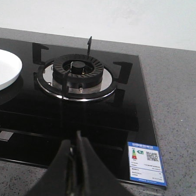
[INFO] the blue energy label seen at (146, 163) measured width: 48 millimetres
